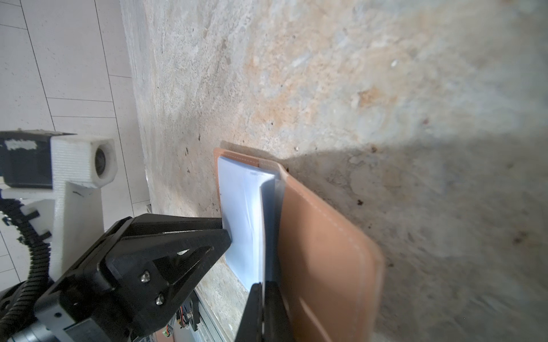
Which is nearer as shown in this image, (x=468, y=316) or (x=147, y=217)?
(x=468, y=316)

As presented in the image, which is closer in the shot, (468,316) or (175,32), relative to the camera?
(468,316)

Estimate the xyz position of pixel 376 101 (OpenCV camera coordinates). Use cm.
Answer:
(4.3, -2.9, 7.5)

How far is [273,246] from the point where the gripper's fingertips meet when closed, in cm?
2.6

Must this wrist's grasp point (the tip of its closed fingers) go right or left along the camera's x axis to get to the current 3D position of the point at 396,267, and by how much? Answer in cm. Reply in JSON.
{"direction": "right", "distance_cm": 5.3}

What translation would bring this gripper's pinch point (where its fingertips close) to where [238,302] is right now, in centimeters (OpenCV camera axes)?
(-2.9, 7.0, 11.1)

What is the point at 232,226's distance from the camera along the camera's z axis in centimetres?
16.4

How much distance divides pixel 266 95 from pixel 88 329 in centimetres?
17.2

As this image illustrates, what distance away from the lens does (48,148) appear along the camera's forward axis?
11.7 cm

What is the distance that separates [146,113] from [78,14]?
1.003 ft

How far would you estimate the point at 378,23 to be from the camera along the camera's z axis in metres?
0.070

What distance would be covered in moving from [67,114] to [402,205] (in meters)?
0.712

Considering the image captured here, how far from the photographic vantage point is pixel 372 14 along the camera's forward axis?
71 millimetres

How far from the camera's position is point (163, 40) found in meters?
0.254

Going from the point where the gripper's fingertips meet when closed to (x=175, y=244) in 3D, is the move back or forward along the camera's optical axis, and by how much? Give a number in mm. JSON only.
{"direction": "forward", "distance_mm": 50}

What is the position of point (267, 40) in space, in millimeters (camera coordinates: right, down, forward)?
(1, -78, 114)

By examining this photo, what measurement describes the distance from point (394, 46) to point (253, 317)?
104mm

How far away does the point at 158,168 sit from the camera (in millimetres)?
413

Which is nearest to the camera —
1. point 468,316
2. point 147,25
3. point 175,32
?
point 468,316

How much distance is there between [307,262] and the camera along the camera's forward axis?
9.7cm

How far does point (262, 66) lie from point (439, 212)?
11.3 centimetres

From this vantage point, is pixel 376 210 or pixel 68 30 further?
pixel 68 30

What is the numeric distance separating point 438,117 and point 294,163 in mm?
65

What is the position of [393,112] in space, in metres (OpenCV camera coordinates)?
(0.047, -0.024, 0.071)

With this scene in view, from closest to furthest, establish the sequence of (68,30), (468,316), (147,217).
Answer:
(468,316), (147,217), (68,30)

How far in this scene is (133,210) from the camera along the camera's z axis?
0.615 metres

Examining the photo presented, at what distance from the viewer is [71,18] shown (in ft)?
1.484
